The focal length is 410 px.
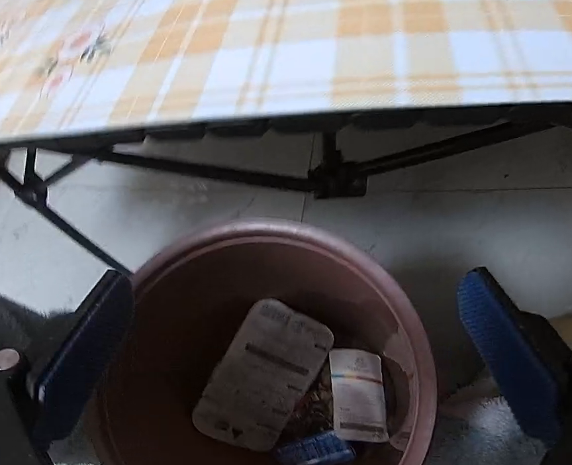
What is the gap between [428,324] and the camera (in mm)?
570

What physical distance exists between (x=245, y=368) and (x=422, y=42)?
0.363 meters

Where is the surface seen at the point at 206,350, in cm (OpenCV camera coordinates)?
(-8.4, 12.8, 41.9)

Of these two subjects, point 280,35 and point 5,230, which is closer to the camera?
point 280,35

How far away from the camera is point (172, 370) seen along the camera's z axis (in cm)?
38.7

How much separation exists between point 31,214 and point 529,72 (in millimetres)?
1073

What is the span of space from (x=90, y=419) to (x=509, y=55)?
357 mm

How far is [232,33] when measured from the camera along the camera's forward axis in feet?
0.590

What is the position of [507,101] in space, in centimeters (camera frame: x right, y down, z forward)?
(7.9, -4.4, 12.4)

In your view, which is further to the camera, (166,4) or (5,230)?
(5,230)

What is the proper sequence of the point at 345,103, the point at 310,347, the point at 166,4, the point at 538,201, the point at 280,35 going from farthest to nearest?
1. the point at 538,201
2. the point at 310,347
3. the point at 166,4
4. the point at 280,35
5. the point at 345,103

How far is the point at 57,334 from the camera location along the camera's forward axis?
79mm

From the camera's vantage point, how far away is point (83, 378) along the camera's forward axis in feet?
0.269

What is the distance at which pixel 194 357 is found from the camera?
1.342 ft

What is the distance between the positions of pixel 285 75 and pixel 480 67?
7.9 cm

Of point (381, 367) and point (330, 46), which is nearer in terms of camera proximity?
point (330, 46)

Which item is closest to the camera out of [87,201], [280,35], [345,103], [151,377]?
[345,103]

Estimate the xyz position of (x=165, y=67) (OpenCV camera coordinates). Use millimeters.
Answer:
(-60, -79, 182)

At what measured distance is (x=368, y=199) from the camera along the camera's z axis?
0.682m

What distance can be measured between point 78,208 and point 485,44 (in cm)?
91.6

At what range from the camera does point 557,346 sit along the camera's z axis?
0.233 ft

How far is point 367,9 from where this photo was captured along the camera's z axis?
0.163 meters

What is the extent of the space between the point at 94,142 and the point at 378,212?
1.787 ft
